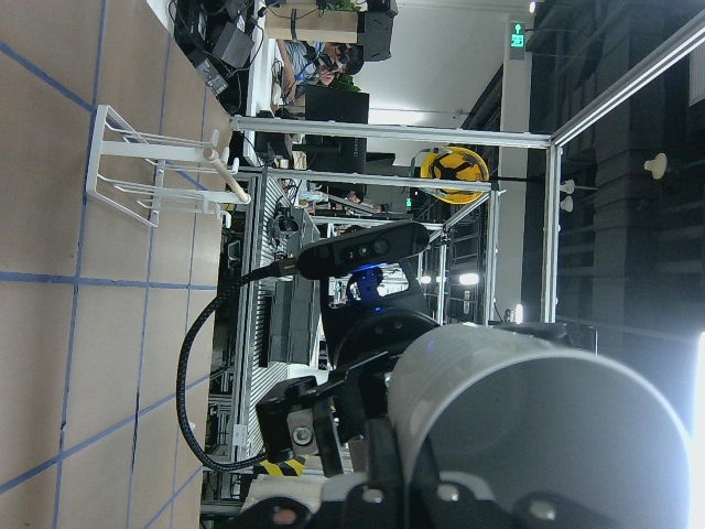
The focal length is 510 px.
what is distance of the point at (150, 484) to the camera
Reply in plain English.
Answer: Its depth is about 1.012 meters.
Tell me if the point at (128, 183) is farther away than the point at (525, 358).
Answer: Yes
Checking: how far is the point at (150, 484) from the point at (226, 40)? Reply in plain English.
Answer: roughly 1.017 meters
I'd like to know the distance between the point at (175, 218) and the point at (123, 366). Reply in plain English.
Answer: It's about 0.330 meters.
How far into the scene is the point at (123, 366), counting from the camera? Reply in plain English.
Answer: It's about 0.862 meters away.
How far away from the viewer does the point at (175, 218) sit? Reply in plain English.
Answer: Looks like 1.056 meters.
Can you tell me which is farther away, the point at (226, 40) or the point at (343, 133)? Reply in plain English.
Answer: The point at (343, 133) sits farther back.
